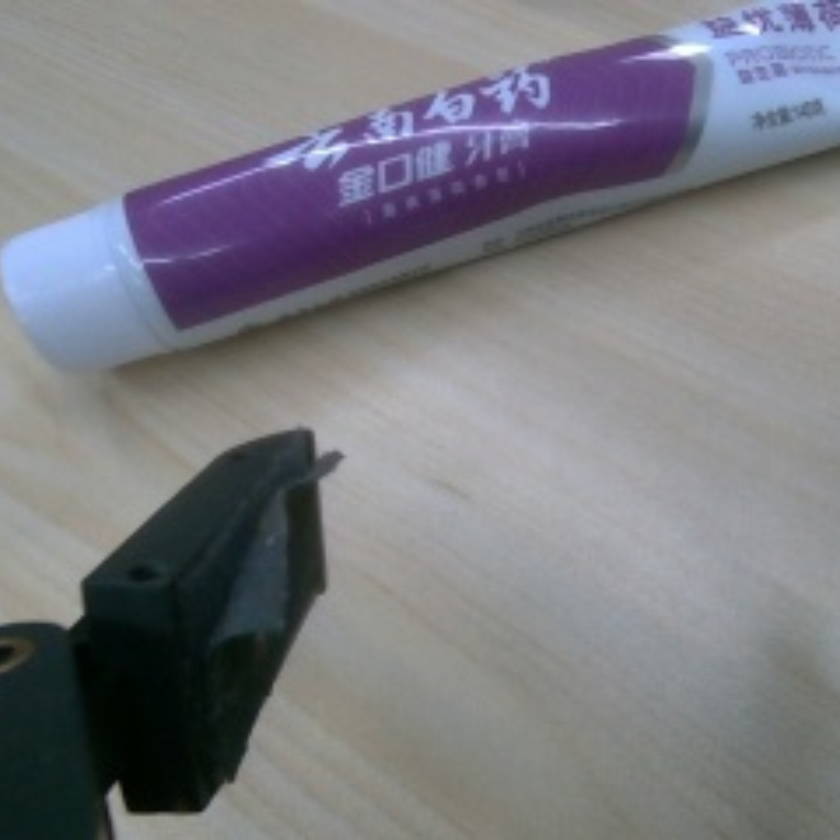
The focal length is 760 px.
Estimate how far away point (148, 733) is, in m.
0.063
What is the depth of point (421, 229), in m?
0.141
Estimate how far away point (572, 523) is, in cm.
13.4
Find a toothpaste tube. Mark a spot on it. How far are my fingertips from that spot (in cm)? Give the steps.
Where the fingertips would meet: at (587, 464), depth ≈ 11.2 cm
Toothpaste tube: at (463, 173), depth ≈ 13.9 cm
Ahead = object depth − fingertip depth = 13.9 − 11.2 = 2.7 cm
Right of the fingertips ≈ -2.0 cm
Down from the fingertips ≈ -5.1 cm
Distance = √(ahead² + right² + down²) = √(2.7² + (-2.0)² + (-5.1)²) = 6.1 cm
